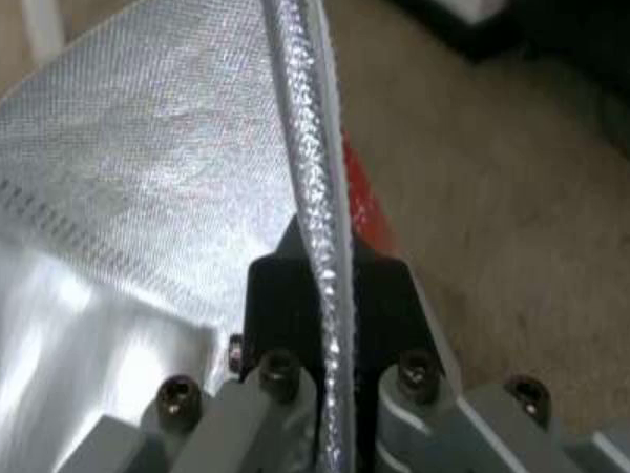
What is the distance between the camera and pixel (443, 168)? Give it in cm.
That's 73.4 cm.
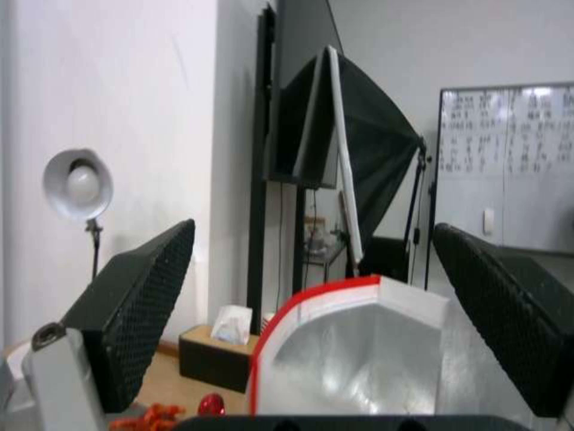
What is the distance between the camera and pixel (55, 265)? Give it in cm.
That's 104.7 cm.
